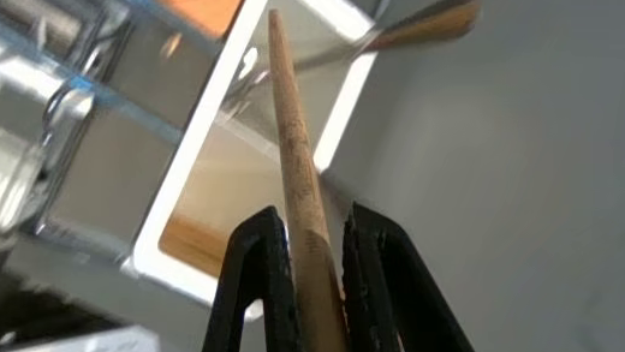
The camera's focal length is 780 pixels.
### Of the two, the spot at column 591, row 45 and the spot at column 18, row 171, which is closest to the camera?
spot at column 591, row 45

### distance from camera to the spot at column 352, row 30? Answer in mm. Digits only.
392

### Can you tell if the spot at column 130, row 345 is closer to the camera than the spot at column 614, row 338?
No

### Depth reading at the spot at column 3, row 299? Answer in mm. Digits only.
874

